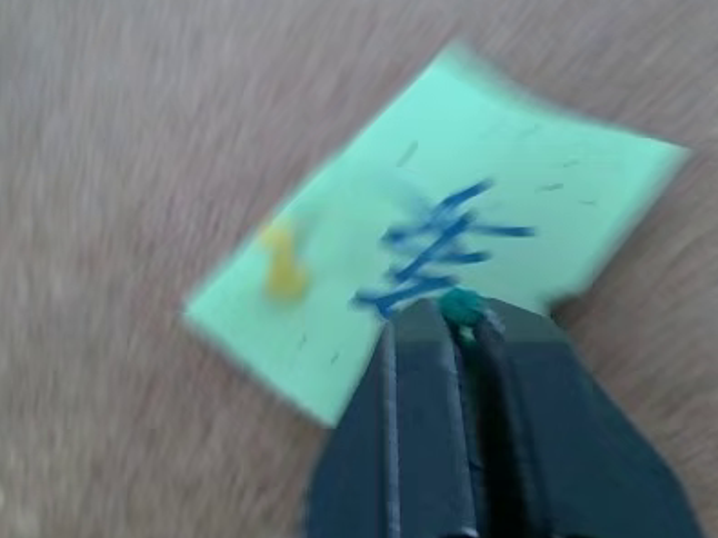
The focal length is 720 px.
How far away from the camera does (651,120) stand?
0.436 feet

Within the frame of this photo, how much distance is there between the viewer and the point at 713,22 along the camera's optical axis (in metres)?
0.145

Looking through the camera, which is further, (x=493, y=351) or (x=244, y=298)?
(x=244, y=298)

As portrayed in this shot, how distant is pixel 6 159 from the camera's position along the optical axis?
14.9cm

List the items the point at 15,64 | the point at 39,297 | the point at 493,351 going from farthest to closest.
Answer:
the point at 15,64, the point at 39,297, the point at 493,351

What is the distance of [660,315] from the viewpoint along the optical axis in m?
0.111

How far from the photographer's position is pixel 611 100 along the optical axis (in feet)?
0.450

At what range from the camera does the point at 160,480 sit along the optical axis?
106 millimetres

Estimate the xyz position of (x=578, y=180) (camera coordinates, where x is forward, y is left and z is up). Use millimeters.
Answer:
(126, -39, 15)

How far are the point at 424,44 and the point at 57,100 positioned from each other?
3.20 inches

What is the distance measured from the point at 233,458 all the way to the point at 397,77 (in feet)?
0.275

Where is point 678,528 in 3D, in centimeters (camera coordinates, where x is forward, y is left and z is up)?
(6.0, -2.7, -2.2)

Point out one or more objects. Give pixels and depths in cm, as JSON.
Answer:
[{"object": "small green pushpin", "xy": [460, 309], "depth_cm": 9.8}, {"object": "yellow pushpin", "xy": [280, 262], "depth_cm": 12.5}]

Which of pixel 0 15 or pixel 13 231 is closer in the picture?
pixel 13 231

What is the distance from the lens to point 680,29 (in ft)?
0.476

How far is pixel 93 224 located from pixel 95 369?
0.032 meters

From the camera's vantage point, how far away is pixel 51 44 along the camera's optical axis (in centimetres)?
16.9

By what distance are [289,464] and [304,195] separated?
0.051m
